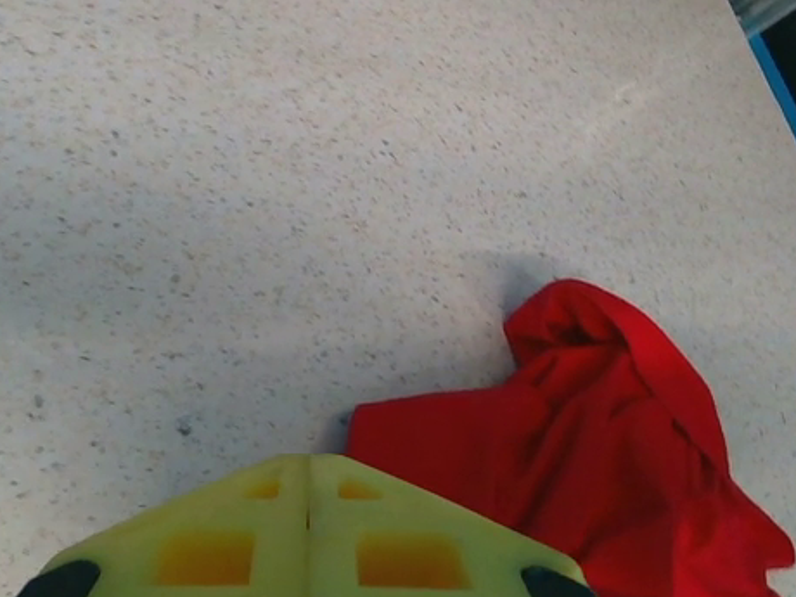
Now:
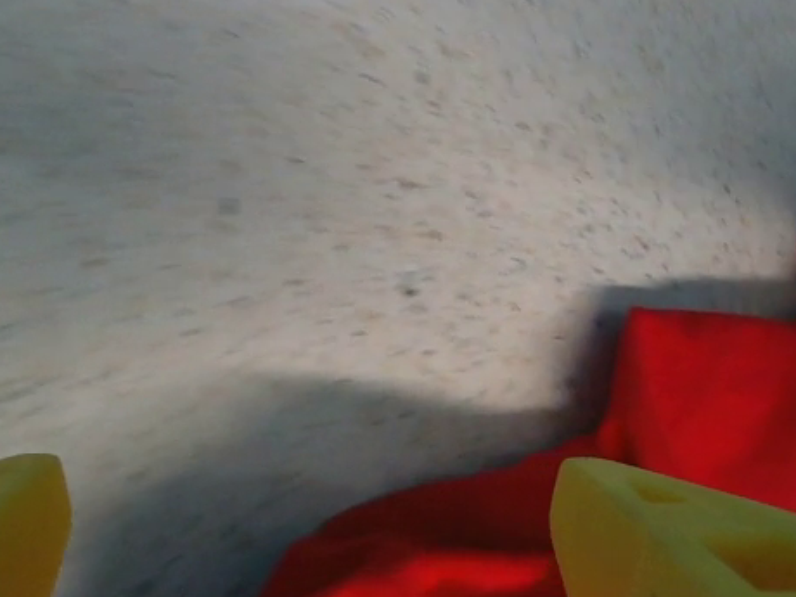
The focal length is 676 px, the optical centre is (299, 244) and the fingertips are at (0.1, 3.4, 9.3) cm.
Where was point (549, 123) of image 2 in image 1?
[280, 286]
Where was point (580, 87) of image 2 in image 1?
[301, 254]
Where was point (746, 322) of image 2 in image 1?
[440, 396]
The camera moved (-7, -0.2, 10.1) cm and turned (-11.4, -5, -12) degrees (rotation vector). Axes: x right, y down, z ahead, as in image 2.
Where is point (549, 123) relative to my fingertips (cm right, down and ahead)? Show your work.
Match in image 1: (280, 286)
Lens distortion: small
Corrected for the turn = (280, 286) rotated by (11.4, 5, 12) degrees = (345, 153)
Disparity in x = 345 − 549 = -204 px
Pixels from centre = 345 − 299 = 46 px
Depth = (focal length × move right − pixels from centre × move ahead) ÷ disparity = (676 × (-7) − 46 × 10.1) ÷ (-204) = (-4732 − 464.6) ÷ (-204) = -5196.6 ÷ (-204) = 25.5 cm
Right of the camera = (x − centre x) × depth ÷ focal length = (549 − 299) × 25.5 ÷ 676 = 9.4 cm
Down from the camera = (y − centre y) × depth ÷ focal length = (123 − 244) × 25.5 ÷ 676 = -4.6 cm
Offset = (right, down, depth) − fingertips = (9.4, -4.6, 25.5) − (0.1, 3.4, 9.3) = (9.3, -8.0, 16.2) cm
Between the fingers? no
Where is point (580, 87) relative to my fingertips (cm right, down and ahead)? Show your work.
Match in image 1: (301, 254)
Lens distortion: small
Corrected for the turn = (301, 254) rotated by (11.4, 5, 12) degrees = (373, 125)
Disparity in x = 373 − 580 = -207 px
Pixels from centre = 373 − 299 = 74 px
Depth = (focal length × move right − pixels from centre × move ahead) ÷ disparity = (676 × (-7) − 74 × 10.1) ÷ (-207) = (-4732 − 747.4) ÷ (-207) = -5479.4 ÷ (-207) = 26.5 cm
Right of the camera = (x − centre x) × depth ÷ focal length = (580 − 299) × 26.5 ÷ 676 = 11.0 cm
Down from the camera = (y − centre y) × depth ÷ focal length = (87 − 244) × 26.5 ÷ 676 = -6.2 cm
Offset = (right, down, depth) − fingertips = (11.0, -6.2, 26.5) − (0.1, 3.4, 9.3) = (10.9, -9.6, 17.2) cm
Between the fingers? no
